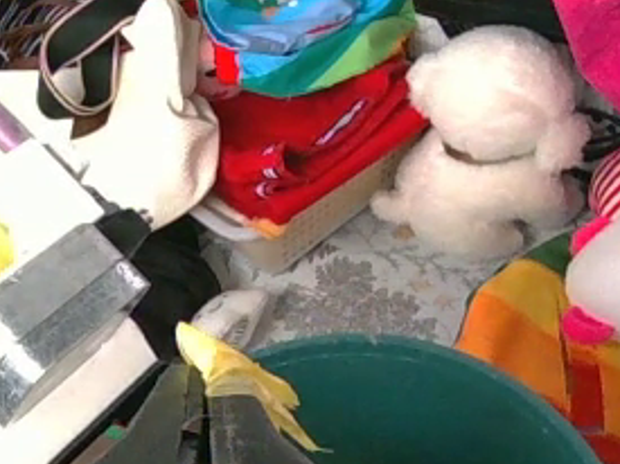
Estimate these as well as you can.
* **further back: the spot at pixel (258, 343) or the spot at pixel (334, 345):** The spot at pixel (258, 343).
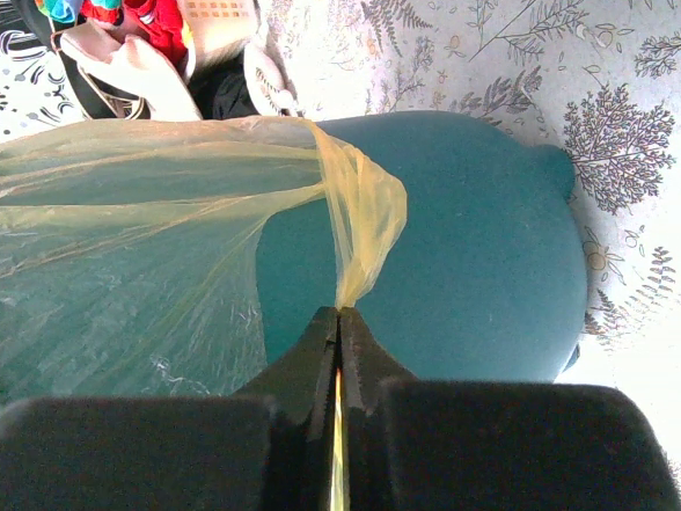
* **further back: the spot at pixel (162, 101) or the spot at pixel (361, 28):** The spot at pixel (162, 101).
